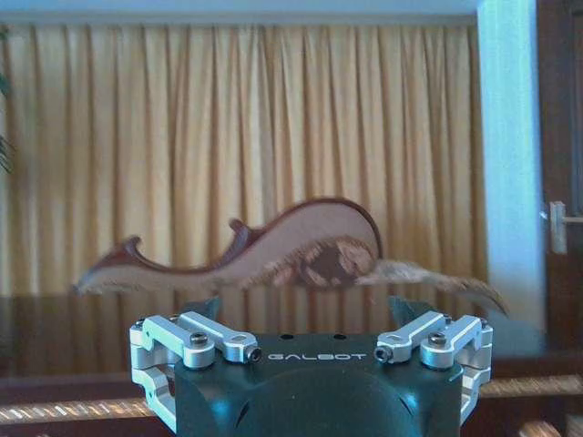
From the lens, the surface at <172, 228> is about 244 cm away.
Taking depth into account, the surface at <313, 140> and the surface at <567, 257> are 163 cm apart.
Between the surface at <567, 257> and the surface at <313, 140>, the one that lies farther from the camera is the surface at <313, 140>.
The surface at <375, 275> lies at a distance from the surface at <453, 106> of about 168 cm.
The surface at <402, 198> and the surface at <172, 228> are 164 cm apart.
